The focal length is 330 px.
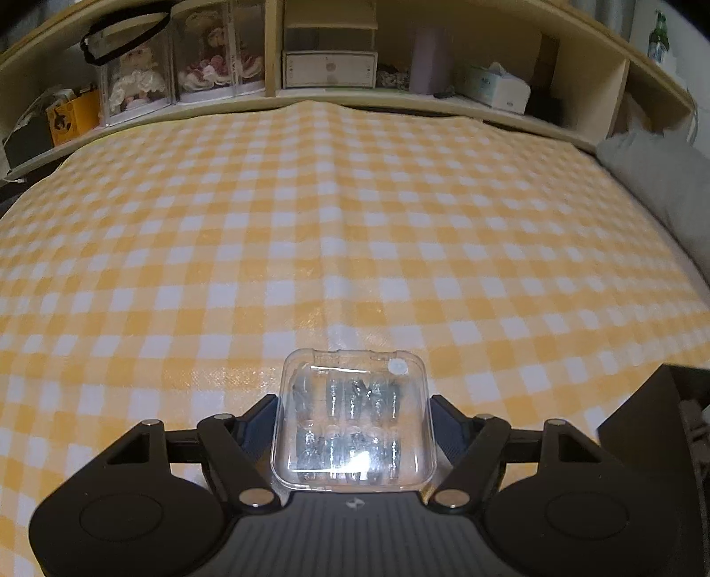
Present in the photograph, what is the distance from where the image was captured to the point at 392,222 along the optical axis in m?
0.269

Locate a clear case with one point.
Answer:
(353, 422)

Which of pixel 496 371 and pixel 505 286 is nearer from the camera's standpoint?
pixel 496 371

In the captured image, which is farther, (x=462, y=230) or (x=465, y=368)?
(x=462, y=230)

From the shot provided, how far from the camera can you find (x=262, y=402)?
0.127 metres

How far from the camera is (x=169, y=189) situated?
0.273 m

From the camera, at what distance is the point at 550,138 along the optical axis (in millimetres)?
499

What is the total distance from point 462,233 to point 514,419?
167 millimetres

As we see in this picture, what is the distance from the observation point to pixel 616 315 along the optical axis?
0.221 meters

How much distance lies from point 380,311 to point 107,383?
0.178 m

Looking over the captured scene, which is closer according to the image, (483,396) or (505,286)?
(483,396)

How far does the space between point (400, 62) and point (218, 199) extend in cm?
55.9

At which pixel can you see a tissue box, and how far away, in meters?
[499,89], 0.481 meters

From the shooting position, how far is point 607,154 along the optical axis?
45.8 cm

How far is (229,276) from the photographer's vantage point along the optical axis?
0.215 metres

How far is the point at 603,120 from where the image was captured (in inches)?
18.29

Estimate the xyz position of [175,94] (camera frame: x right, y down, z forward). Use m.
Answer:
(-0.338, -0.433, 0.444)

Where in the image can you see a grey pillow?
[657,178]

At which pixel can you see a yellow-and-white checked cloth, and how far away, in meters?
(311, 231), 0.249 meters

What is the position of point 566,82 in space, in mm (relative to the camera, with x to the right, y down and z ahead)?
(529, -605, 529)

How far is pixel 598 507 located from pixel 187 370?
7.51 inches

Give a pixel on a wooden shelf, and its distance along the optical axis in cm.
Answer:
(355, 100), 44.3 cm
